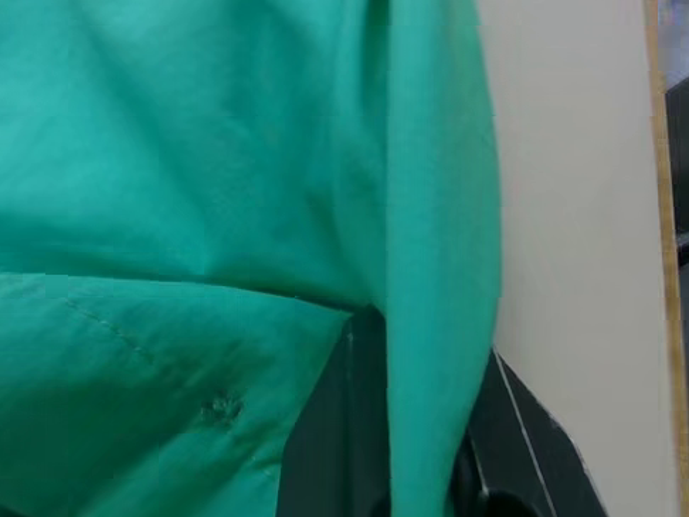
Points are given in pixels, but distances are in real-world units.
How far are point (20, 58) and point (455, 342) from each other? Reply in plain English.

The distance of point (20, 58) from point (455, 342) is about 3.8 in.

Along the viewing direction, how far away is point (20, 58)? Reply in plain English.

Measured from the camera, point (20, 58) is 4.1 in away.

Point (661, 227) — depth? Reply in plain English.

The depth of point (661, 227) is 4.6 in.

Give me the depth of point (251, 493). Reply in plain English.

From the lens, point (251, 493) is about 3.2 in away.

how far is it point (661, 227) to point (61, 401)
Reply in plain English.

Measured point to point, point (661, 227) and point (61, 401) are 4.6 in apart.

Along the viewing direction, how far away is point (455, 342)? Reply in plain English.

The distance between the lens and point (455, 342) is 2.6 in.

